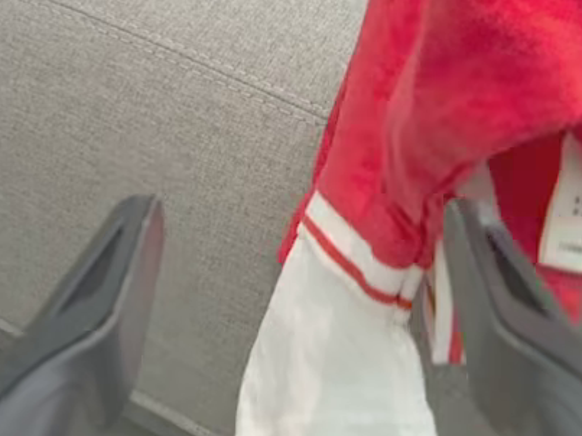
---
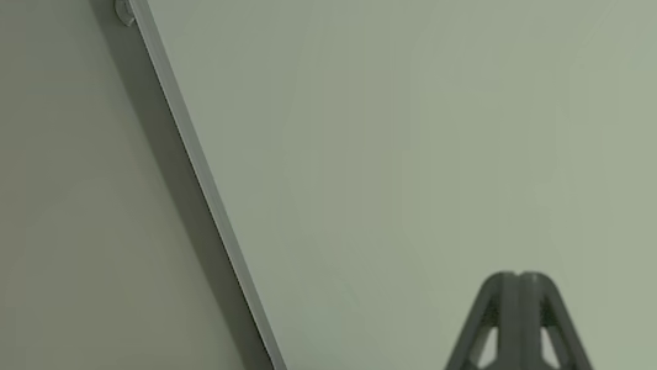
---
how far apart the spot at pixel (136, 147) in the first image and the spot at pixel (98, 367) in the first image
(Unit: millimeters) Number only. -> 259
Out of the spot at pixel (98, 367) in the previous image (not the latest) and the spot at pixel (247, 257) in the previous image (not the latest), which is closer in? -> spot at pixel (98, 367) in the previous image (not the latest)
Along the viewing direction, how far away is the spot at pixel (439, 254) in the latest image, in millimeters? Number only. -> 756
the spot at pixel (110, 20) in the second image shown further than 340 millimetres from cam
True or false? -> True
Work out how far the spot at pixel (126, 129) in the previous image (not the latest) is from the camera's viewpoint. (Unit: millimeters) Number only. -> 328
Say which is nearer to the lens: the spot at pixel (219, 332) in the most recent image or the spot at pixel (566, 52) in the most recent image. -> spot at pixel (566, 52) in the most recent image
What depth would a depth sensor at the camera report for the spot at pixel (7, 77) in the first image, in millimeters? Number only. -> 339
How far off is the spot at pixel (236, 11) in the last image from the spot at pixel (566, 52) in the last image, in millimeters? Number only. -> 338
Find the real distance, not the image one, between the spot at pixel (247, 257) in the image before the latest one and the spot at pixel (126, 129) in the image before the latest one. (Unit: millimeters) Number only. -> 82
